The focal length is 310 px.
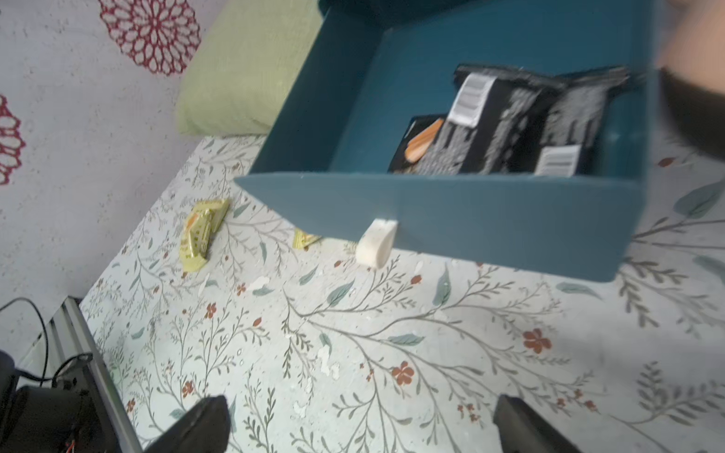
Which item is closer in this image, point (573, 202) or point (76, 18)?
point (573, 202)

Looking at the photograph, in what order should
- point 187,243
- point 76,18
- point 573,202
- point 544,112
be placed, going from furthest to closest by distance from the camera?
1. point 76,18
2. point 187,243
3. point 544,112
4. point 573,202

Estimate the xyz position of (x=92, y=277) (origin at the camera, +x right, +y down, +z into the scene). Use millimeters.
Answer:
(-540, 96, 614)

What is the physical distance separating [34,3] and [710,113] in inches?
32.48

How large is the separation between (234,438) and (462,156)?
0.275 metres

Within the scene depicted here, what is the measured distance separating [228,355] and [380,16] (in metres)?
0.327

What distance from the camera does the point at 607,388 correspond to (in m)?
0.163

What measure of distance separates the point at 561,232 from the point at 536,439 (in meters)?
0.062

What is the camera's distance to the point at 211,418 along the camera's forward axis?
0.086 m

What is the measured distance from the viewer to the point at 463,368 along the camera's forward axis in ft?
0.659

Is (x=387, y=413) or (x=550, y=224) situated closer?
(x=550, y=224)

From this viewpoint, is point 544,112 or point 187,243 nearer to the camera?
point 544,112

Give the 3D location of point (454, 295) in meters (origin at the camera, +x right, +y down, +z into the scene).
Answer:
(0.068, 0.048, 0.229)

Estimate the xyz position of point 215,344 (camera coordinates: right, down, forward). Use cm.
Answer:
(-15.6, 11.7, 32.5)

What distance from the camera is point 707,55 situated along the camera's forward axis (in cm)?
15.5

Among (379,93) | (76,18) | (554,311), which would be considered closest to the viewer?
(554,311)

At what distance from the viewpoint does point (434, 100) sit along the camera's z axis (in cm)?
22.2

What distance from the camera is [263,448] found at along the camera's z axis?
0.787ft

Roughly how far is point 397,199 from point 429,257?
135mm

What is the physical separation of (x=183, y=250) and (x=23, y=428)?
0.726 feet

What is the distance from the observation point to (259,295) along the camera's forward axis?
0.331 metres

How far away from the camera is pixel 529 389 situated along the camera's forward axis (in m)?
0.179

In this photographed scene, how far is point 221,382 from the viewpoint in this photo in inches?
11.61
